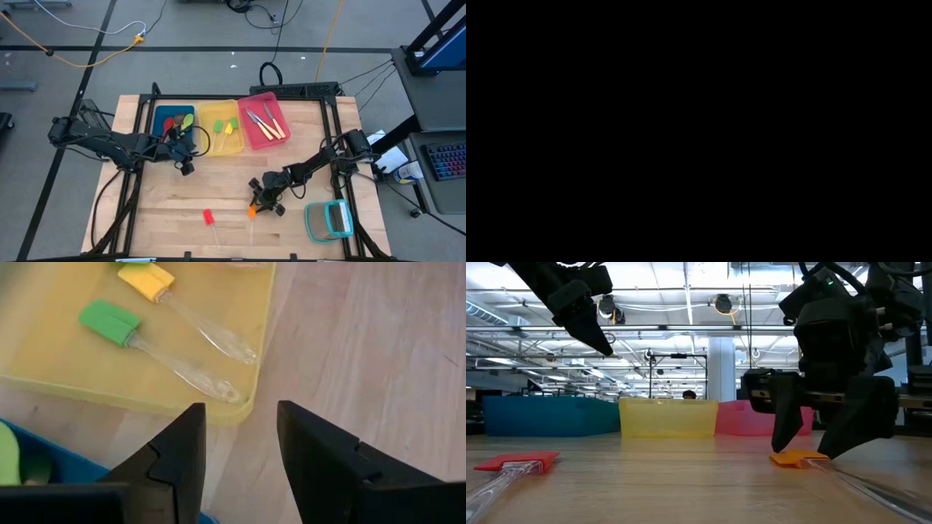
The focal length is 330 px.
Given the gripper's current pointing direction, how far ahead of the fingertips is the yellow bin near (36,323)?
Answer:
22.5cm
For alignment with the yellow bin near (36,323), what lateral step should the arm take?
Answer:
18.8cm to the left
